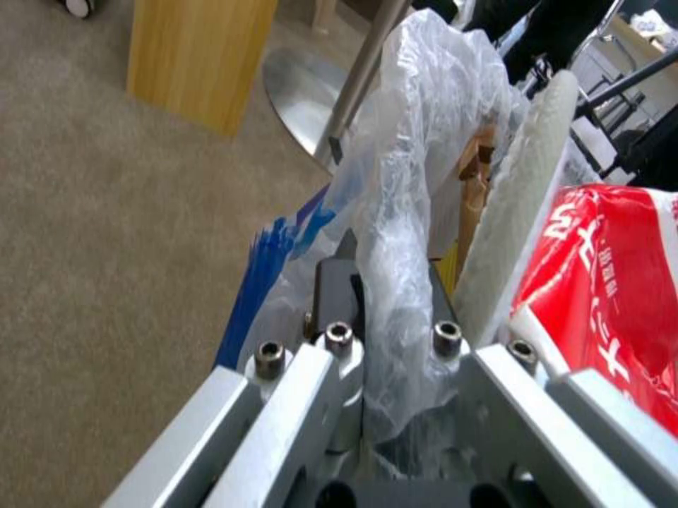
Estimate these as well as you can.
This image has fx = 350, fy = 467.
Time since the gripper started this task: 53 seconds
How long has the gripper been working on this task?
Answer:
53 seconds
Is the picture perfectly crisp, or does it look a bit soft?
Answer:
A bit soft, but clear enough
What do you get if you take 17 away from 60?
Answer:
Taking 17 away from 60 leaves 43.
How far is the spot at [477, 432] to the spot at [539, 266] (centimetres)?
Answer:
~7.2 centimeters
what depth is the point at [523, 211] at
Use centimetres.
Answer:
That's 9.4 centimeters.
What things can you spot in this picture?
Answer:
Metal gripper, clear plastic, red package, blue bristles, carpet, metal stand base
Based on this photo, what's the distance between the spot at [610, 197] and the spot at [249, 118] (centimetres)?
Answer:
Looks like 89.2 centimeters.
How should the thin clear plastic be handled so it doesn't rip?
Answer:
Grip it gently, without yanking
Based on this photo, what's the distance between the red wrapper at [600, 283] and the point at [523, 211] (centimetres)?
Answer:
Just about 8.8 centimeters.
